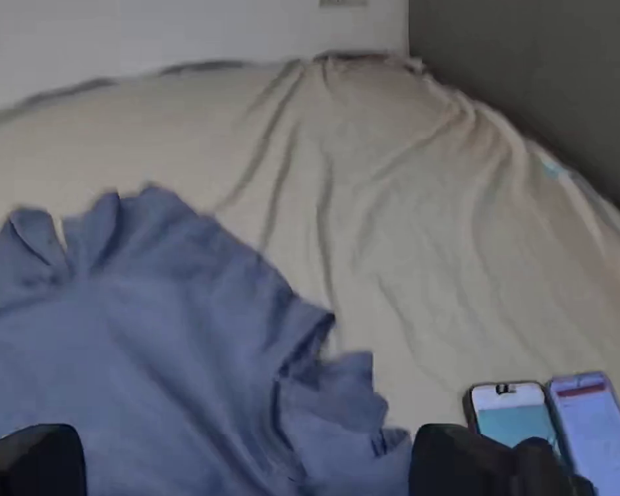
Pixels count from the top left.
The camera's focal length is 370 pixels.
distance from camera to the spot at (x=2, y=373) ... 26.1 centimeters
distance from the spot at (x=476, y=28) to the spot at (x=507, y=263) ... 74.3 centimeters
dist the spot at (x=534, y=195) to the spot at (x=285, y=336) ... 46.0 centimeters
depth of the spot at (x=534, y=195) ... 52.9 centimeters
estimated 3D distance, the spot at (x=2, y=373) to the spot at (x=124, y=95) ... 99.5 centimeters
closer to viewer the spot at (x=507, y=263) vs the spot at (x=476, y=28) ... the spot at (x=507, y=263)
